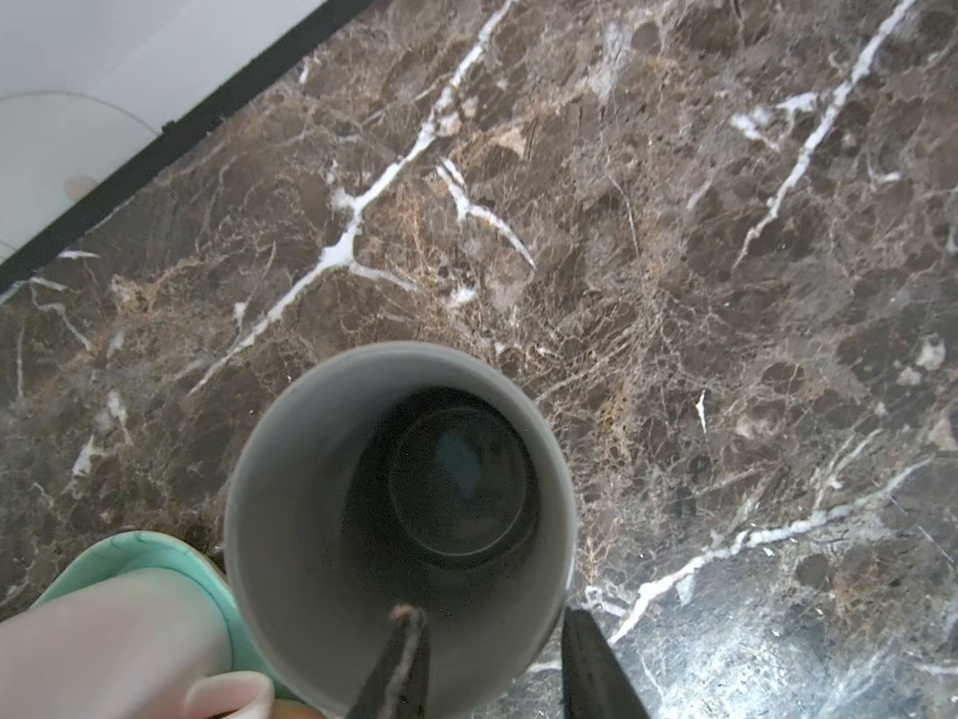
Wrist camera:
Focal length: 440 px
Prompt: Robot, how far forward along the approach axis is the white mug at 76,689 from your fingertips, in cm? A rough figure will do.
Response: 3

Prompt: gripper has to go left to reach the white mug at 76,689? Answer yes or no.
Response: yes

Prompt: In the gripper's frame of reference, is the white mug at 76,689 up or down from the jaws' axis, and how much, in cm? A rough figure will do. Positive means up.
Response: -6

